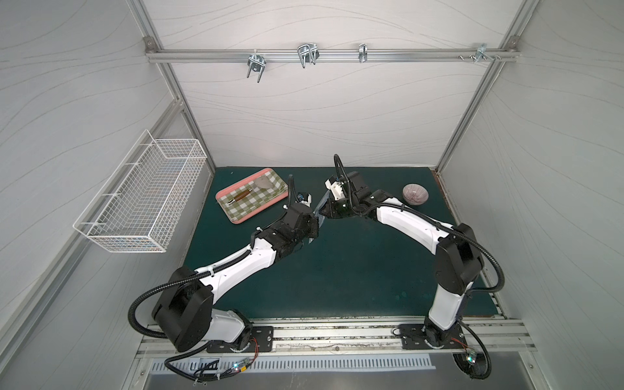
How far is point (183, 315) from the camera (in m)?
0.416
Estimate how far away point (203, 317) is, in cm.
41.7
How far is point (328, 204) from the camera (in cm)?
76.3
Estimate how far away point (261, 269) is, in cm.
56.9
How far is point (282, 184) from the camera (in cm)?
113.5
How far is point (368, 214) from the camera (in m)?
0.646
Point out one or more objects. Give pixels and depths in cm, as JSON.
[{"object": "white wire basket", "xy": [160, 176], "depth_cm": 77.0}, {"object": "striped ceramic bowl", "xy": [414, 194], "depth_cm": 111.6}, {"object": "wooden handled spatula", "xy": [262, 181], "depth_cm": 115.7}, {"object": "pink tray", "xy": [240, 201], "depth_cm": 109.3}, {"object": "green checkered cloth", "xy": [257, 192], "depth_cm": 113.2}]
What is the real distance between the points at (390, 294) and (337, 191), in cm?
41.0
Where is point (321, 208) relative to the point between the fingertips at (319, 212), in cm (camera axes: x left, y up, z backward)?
-0.6, 1.5, 2.2
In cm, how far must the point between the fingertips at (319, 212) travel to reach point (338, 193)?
10.7
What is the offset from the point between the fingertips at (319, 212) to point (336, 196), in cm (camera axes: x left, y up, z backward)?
-5.7, 5.8, 7.4
